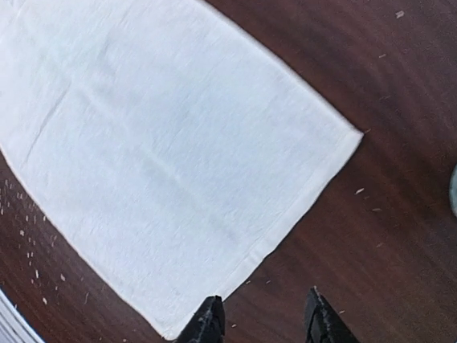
Euclidean distance, fingertips → the cloth located at (165, 140)?
(A) 0.102 m (B) 0.156 m (C) 0.067 m (D) 0.239 m
B

